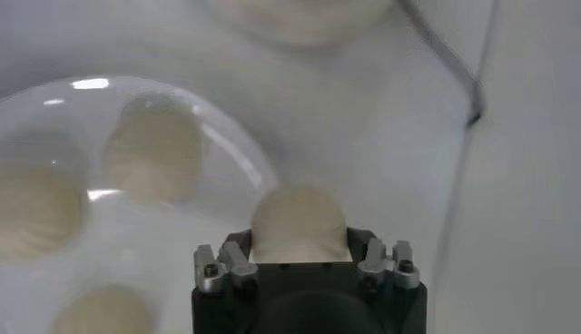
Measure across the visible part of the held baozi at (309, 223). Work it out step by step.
Real span: about 7.5 cm
Opposite edges: (251, 223), (346, 223)
Span in the image = 346 - 251 = 95 px
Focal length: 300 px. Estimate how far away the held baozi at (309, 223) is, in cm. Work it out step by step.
Distance = focal length * real span / span in the image = 300 * 7.5 / 95 = 23.7 cm
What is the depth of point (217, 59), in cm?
32.3
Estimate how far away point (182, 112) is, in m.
0.294
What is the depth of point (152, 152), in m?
0.295
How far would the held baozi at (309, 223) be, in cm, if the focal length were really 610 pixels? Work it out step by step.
Distance = focal length * real span / span in the image = 610 * 7.5 / 95 = 48.2 cm
